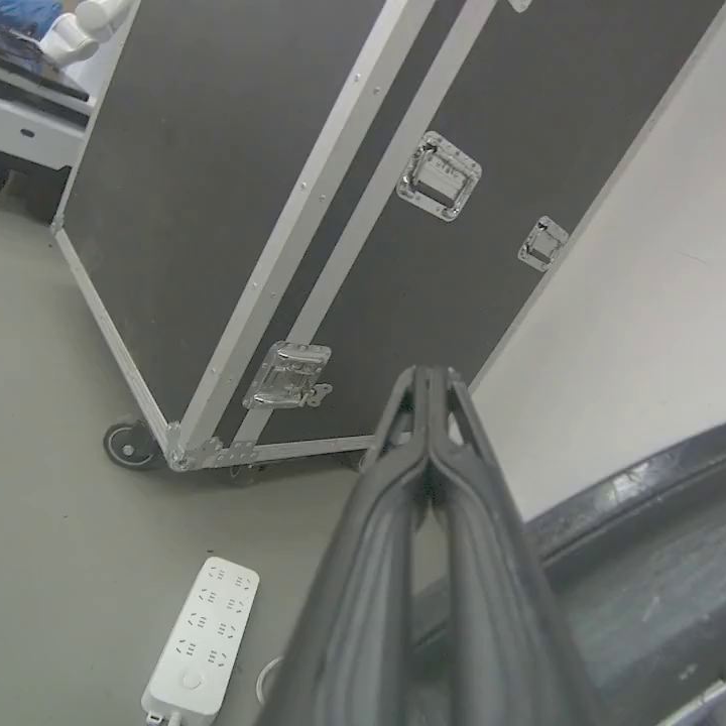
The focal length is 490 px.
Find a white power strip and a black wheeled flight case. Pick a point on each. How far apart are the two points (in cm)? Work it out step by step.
White power strip: at (203, 640), depth ≈ 68.9 cm
Black wheeled flight case: at (277, 201), depth ≈ 70.3 cm
Difference across the image ≈ 63.7 cm
Depth difference = 70.3 − 68.9 = 1.4 cm
Total distance = √(difference across the image² + depth difference²) = √(63.7² + 1.4²) = 63.7 cm
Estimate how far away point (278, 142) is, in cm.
71.8
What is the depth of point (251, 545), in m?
0.921
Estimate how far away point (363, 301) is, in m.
0.826
